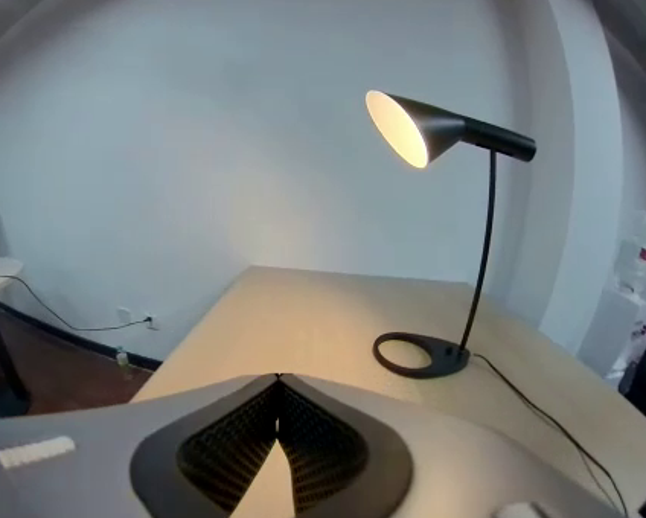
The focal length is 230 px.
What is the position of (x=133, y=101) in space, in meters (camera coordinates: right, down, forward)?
(-0.808, -0.720, 0.689)

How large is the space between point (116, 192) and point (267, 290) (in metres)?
0.89

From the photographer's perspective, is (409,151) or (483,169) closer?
(409,151)

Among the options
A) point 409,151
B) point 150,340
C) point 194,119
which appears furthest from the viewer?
point 150,340

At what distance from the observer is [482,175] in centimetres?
83.1

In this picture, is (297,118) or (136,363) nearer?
(297,118)

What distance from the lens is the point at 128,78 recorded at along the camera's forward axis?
65.5cm

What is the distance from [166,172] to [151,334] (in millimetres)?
846

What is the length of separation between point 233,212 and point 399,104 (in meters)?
0.72

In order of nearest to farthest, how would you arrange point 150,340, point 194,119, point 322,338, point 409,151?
point 409,151 < point 322,338 < point 194,119 < point 150,340

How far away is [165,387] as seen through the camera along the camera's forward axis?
0.868ft

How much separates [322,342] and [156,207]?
2.941 ft

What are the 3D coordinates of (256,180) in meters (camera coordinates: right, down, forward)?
(-0.244, -0.299, 0.816)

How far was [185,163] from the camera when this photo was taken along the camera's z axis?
0.78 meters

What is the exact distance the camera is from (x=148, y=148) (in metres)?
0.75

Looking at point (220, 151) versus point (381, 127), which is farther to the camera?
point (220, 151)

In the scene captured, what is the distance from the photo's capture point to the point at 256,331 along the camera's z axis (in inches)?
18.11

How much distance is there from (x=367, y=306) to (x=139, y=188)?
3.416 ft

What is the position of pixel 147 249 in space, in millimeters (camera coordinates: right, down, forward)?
(-801, -50, 866)

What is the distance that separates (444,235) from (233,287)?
2.652ft

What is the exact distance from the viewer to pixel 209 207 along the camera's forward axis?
0.83 meters

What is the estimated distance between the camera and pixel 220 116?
2.443 feet

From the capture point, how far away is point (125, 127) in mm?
717
